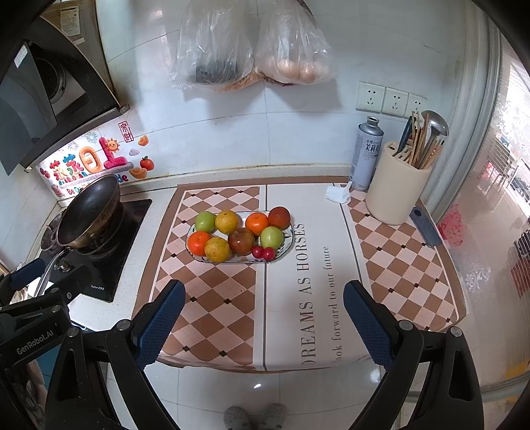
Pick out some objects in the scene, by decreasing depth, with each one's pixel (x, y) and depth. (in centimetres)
- white crumpled tissue: [338, 194]; 59.5 cm
- green apple: [204, 221]; 50.4 cm
- oval fruit plate: [288, 233]; 50.3 cm
- yellow fruit: [227, 222]; 49.6 cm
- orange fruit: [256, 222]; 49.4 cm
- metal spray can: [369, 141]; 47.9 cm
- orange fruit: [196, 242]; 46.3 cm
- dark red apple: [257, 251]; 46.1 cm
- green apple: [271, 236]; 46.0 cm
- dark red apple: [241, 241]; 45.5 cm
- dark red apple: [268, 253]; 44.2 cm
- beige utensil holder: [396, 187]; 43.4 cm
- yellow fruit: [217, 249]; 43.4 cm

